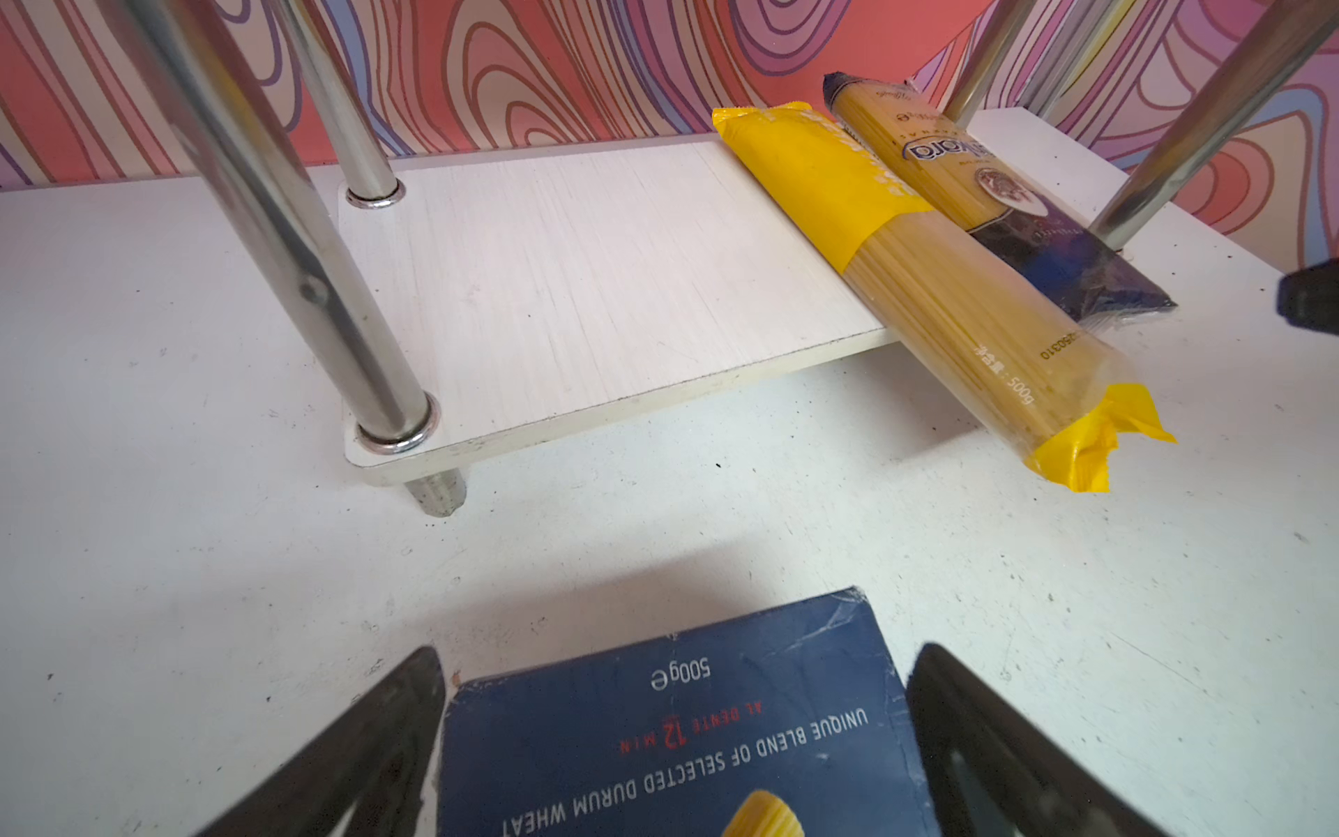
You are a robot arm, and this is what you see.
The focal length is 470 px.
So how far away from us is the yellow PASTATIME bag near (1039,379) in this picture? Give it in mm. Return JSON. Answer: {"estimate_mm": 208}
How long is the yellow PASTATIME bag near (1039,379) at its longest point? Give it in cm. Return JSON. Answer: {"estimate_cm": 28.1}
